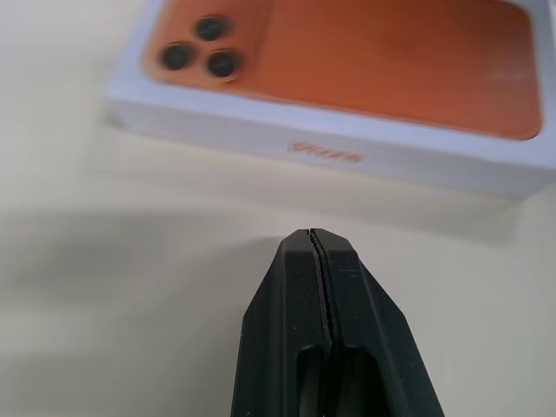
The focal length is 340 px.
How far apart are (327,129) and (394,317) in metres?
0.060

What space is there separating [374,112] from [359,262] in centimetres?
5.3

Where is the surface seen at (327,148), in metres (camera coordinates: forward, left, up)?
(0.112, -0.016, 0.020)

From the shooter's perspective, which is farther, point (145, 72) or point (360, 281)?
point (145, 72)

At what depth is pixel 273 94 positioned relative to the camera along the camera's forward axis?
105 millimetres

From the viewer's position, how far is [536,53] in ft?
0.373

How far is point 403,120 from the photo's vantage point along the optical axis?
10.4 cm

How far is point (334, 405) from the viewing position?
0.063 m

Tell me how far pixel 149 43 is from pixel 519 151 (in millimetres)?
121

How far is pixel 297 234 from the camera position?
0.088m

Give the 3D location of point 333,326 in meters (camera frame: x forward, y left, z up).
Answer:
(0.060, -0.010, -0.020)

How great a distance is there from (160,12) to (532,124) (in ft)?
0.413

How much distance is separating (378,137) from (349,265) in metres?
0.048

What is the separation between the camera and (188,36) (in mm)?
112

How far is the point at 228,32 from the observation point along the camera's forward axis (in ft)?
0.369

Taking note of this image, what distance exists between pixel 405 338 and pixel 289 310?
0.021 metres

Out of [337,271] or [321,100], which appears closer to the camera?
[337,271]

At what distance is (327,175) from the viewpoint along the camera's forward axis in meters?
0.123

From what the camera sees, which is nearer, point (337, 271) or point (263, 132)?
point (337, 271)

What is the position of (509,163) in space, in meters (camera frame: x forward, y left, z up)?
(0.103, -0.070, 0.014)

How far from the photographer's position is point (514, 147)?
0.103 meters
